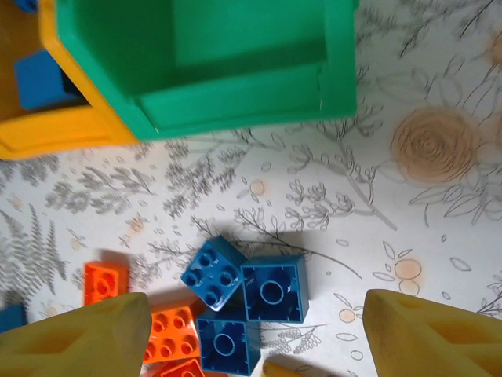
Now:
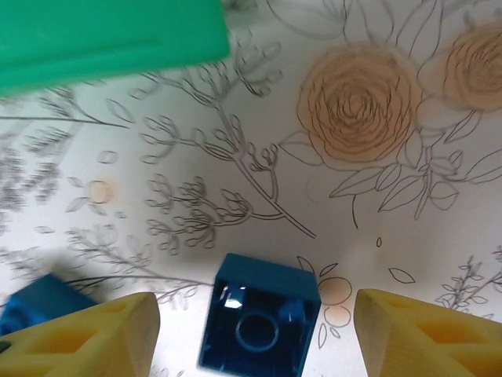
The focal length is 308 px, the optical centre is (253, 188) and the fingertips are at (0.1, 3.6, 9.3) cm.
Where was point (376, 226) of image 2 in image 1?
[442, 227]
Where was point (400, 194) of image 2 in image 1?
[461, 206]
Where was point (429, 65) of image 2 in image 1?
[486, 122]
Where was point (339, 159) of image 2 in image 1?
[417, 179]
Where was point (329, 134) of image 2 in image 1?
[411, 163]
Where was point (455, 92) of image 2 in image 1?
out of view
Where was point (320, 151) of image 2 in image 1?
[404, 173]
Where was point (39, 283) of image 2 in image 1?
[217, 239]
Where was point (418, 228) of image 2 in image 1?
[474, 231]
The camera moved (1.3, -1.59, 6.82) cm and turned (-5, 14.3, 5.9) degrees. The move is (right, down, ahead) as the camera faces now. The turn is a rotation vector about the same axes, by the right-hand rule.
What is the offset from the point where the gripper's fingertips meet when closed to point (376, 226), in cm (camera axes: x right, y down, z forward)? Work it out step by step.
Same point in image 1: (442, 227)
Lens distortion: small
With the camera's turn undone = (442, 227) rotated by (5, -14.3, -5.9) degrees = (349, 183)
Parallax in y = 183 − 226 = -43 px
Pixels from centre = 183 − 188 = -5 px
Depth = (focal length × move down − pixels from centre × move ahead) ÷ parallax = (308 × (-1.59) − (-5) × 6.82) ÷ (-43) = (-489.72 − (-34.1)) ÷ (-43) = -455.62 ÷ (-43) = 10.6 cm
Right of the camera = (x − centre x) × depth ÷ focal length = (376 − 253) × 10.6 ÷ 308 = 4.2 cm
Down from the camera = (y − centre y) × depth ÷ focal length = (226 − 188) × 10.6 ÷ 308 = 1.3 cm
Offset = (right, down, depth) − fingertips = (4.2, 1.3, 10.6) − (0.1, 3.6, 9.3) = (4.1, -2.3, 1.3) cm
Would closing now pinch that exact spot? no
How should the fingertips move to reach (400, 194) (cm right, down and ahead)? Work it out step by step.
Same point in image 1: (461, 206)
Lens distortion: small, but the point shifts too little to triangulate reliably
Depth ≈ 10.3 cm
Right of the camera = (x − centre x) × depth ÷ focal length = (400 − 253) × 10.3 ÷ 308 = 4.9 cm
Down from the camera = (y − centre y) × depth ÷ focal length = (194 − 188) × 10.3 ÷ 308 = 0.2 cm
Offset = (right, down, depth) − fingertips = (4.9, 0.2, 10.3) − (0.1, 3.6, 9.3) = (4.8, -3.4, 1.0) cm
Would closing now pinch that exact spot? no
